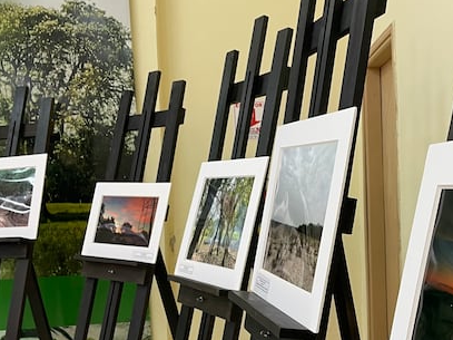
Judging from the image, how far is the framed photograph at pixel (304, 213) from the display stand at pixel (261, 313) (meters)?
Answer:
0.20 m
